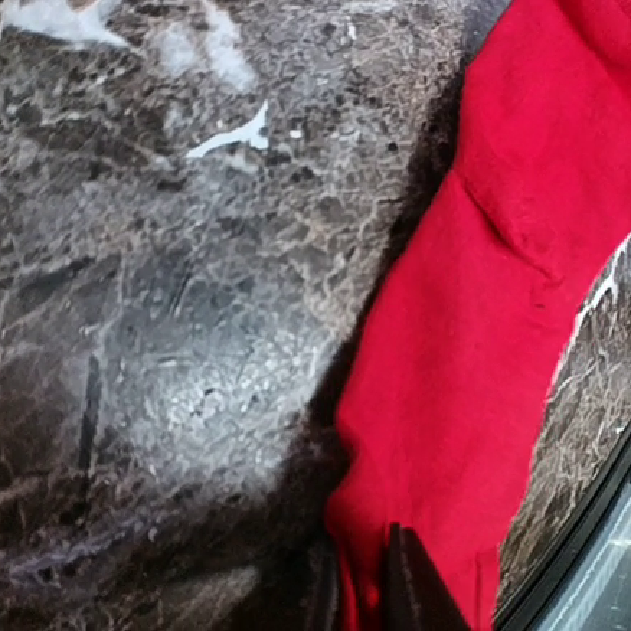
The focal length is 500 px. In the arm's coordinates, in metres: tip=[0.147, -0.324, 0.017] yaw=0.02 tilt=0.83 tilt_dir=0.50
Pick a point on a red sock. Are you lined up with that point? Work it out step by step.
Red sock: pixel (600, 90)
Where the gripper would land if lowered straight down: (360, 544)
Gap right in the picture ≈ 0.086 m
Gap up in the picture ≈ 0.106 m
Picture right, in the arm's axes = (cos(yaw), sin(yaw)) = (cos(0.02), sin(0.02)) = (1.000, 0.020)
Picture up, in the arm's axes = (-sin(yaw), cos(yaw)) = (-0.020, 1.000)
Move = gap right × picture right + gap up × picture up = 0.086 × (1.000, 0.020) + 0.106 × (-0.020, 1.000) = (0.084, 0.108) m
Target = tip + move = (0.147, -0.324) + (0.084, 0.108) = (0.231, -0.216) m
Length of the move = √(0.084² + 0.108²) = 0.137 m
Lined up (within 0.02 m)? 0.137 ≥ 0.02, so no
